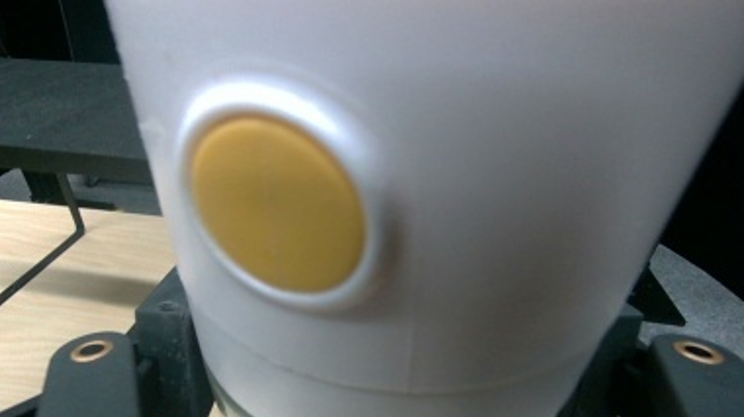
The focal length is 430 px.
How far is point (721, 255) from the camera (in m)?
1.045
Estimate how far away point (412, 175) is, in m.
0.040
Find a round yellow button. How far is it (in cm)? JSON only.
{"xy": [275, 194], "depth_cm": 4.4}
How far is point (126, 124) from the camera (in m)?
0.276
